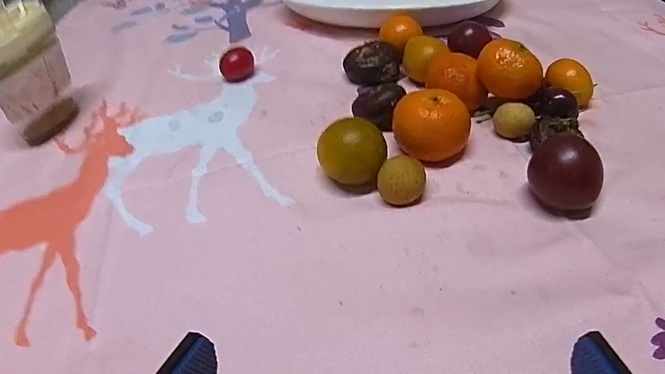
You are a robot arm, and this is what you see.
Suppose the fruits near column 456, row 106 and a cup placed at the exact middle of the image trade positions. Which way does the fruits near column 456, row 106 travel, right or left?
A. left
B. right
A.
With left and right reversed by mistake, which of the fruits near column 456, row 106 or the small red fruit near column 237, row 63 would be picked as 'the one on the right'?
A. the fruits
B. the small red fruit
B.
